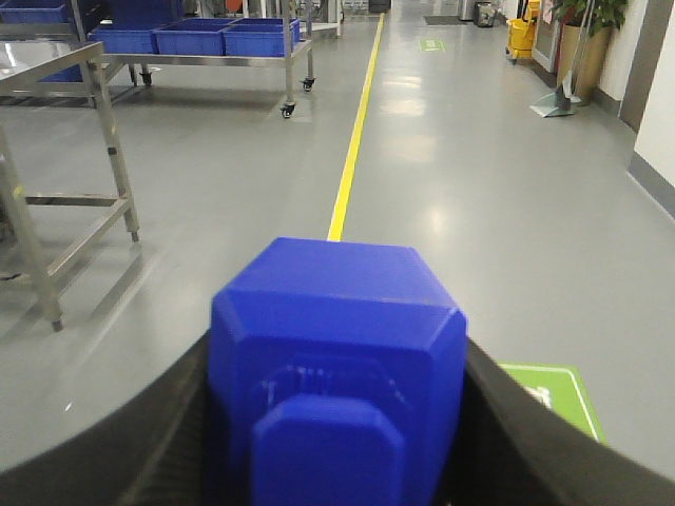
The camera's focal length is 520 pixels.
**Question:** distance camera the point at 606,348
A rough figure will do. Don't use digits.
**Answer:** Five feet.

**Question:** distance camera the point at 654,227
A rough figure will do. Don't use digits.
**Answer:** Seven feet.

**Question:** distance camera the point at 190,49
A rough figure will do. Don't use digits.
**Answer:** Twelve feet.

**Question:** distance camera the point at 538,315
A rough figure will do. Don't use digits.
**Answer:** Six feet.

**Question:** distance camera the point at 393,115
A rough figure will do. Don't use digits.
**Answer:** Twelve feet.

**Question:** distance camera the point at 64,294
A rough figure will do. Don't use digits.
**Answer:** Six feet.

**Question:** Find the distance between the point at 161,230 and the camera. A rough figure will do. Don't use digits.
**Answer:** Seven feet.

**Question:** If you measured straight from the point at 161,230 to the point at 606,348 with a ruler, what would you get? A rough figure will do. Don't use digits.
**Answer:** Six feet.

